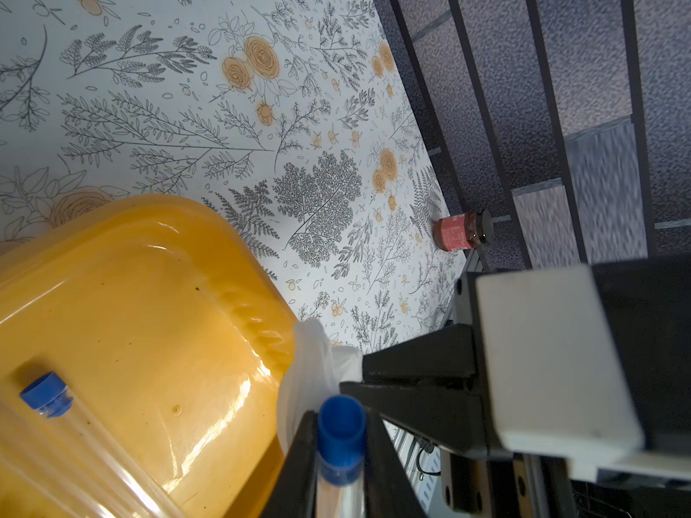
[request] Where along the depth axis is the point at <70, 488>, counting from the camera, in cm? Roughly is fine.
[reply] I'd estimate 16 cm.
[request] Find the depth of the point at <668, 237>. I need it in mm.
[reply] The point at <668, 237> sits about 485 mm away.
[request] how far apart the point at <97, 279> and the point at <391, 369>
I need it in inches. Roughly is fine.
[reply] I'd say 7 in.
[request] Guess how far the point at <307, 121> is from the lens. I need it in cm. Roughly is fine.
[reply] 33 cm from the camera.
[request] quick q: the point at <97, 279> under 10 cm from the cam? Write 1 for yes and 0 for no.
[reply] 0
